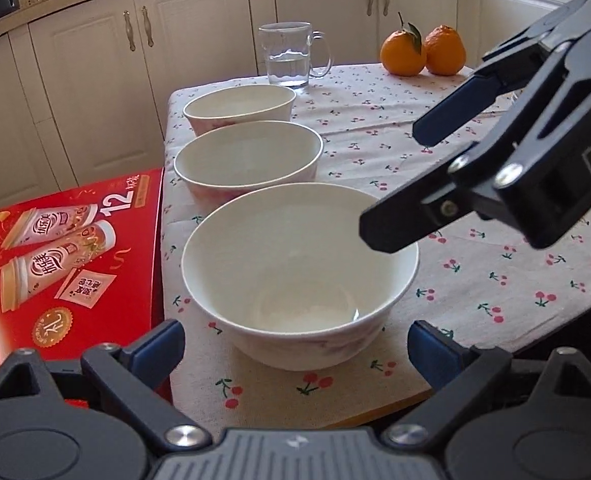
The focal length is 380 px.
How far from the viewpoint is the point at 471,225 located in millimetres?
262

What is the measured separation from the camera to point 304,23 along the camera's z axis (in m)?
0.509

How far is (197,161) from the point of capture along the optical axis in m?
0.279

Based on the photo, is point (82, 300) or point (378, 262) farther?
point (82, 300)

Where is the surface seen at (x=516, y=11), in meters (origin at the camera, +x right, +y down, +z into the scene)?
(0.747, -0.770, 0.946)

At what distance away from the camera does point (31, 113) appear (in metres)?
1.028

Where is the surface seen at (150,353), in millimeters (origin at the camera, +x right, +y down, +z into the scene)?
(-44, 34, 105)

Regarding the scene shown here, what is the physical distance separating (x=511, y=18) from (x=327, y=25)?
661mm

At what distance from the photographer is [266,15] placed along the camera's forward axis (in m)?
1.098

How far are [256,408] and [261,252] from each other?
7.9 centimetres

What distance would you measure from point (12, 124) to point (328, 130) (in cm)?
124.0

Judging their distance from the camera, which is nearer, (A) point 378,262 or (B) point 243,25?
(A) point 378,262

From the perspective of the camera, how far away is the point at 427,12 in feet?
3.991

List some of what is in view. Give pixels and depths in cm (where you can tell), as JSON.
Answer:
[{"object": "red gift box", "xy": [32, 270], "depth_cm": 29.8}, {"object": "glass mug", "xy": [289, 54]}]

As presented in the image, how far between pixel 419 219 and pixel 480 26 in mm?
1467

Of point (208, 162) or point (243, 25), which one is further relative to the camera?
point (243, 25)

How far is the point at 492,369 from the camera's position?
7.7cm

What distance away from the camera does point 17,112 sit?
39.54 inches
